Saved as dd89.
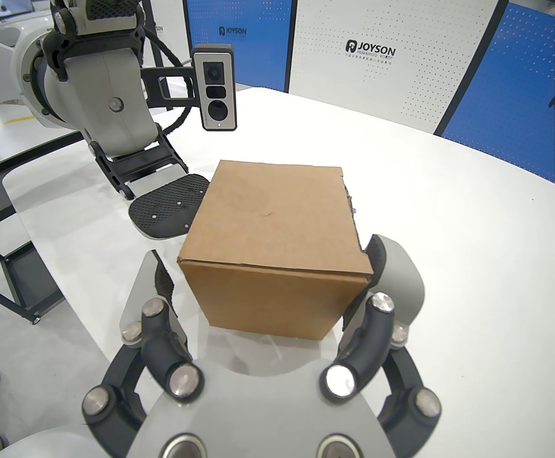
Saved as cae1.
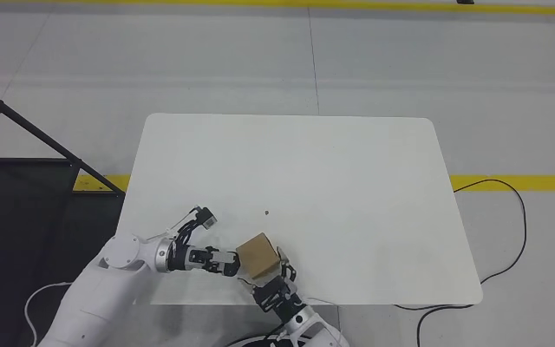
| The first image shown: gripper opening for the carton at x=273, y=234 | 8 centimeters |
